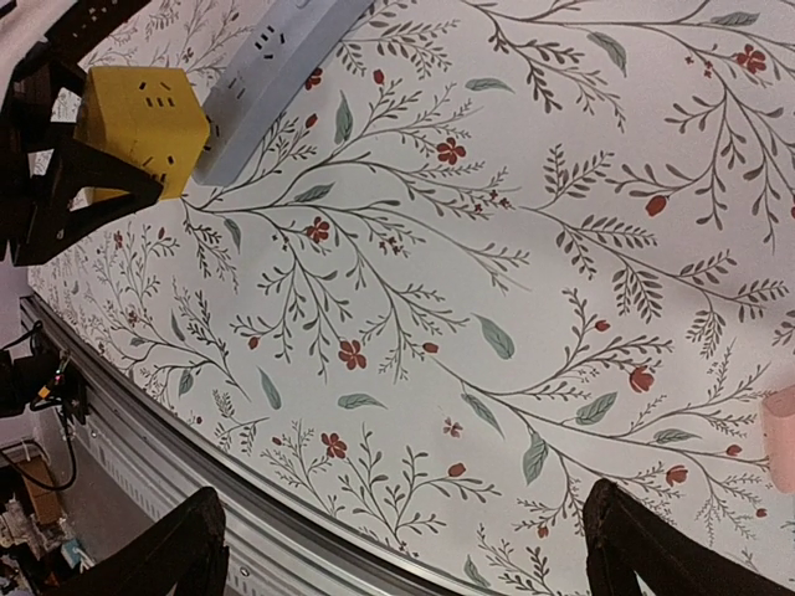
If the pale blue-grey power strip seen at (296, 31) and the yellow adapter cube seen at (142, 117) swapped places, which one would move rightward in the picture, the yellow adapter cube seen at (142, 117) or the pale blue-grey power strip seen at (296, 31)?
The yellow adapter cube.
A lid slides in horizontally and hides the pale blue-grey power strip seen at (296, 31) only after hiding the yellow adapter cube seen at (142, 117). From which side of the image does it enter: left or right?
Left.
